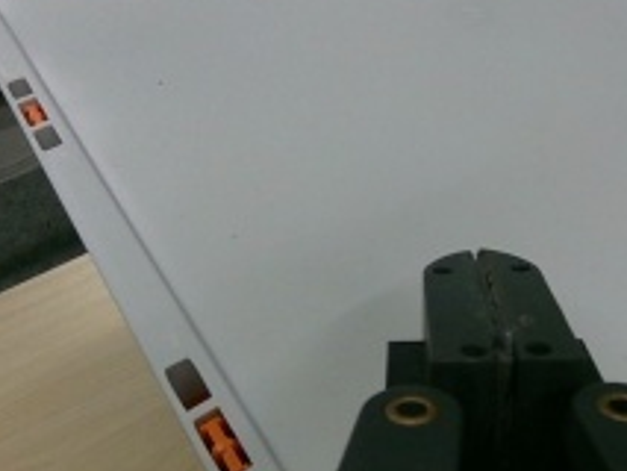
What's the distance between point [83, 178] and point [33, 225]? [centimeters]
About 135.4 centimeters, straight-line.
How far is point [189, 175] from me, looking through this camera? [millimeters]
About 144 millimeters.
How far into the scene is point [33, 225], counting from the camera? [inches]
Its depth is about 55.5 inches.
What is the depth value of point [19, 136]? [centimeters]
Roughly 163.9 centimeters.
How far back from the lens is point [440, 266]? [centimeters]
9.7 centimeters, roughly.
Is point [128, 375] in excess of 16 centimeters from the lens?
yes
